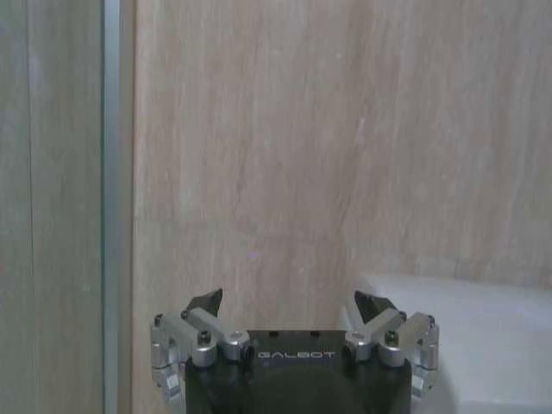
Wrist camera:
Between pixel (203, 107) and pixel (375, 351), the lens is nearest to pixel (375, 351).
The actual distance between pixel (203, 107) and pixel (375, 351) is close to 0.421 meters.
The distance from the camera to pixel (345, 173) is 0.472 meters.
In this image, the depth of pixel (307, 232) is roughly 0.479 meters.
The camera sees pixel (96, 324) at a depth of 0.457 meters.
